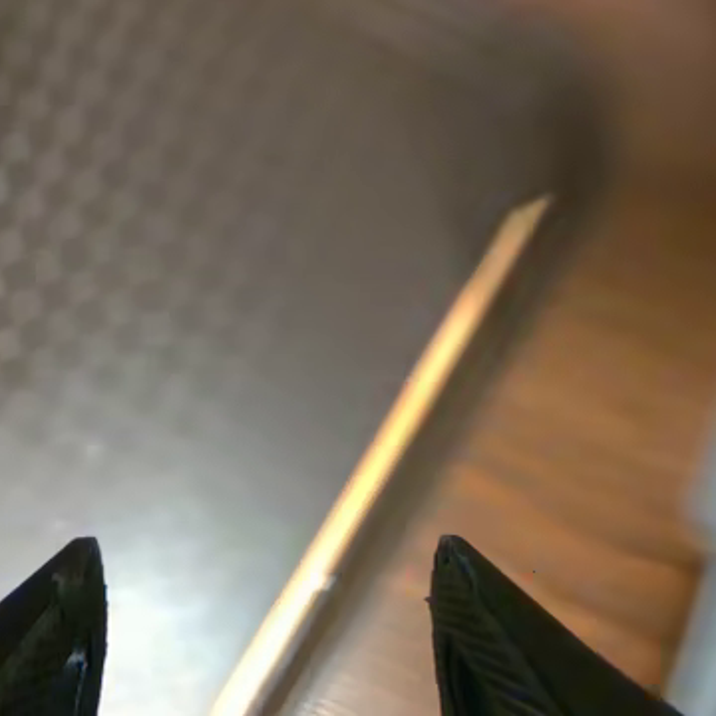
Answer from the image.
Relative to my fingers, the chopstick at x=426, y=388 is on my right.
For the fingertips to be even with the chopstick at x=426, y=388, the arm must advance 135 millimetres.
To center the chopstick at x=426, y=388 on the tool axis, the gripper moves 54 millimetres to the right and 36 millimetres down.
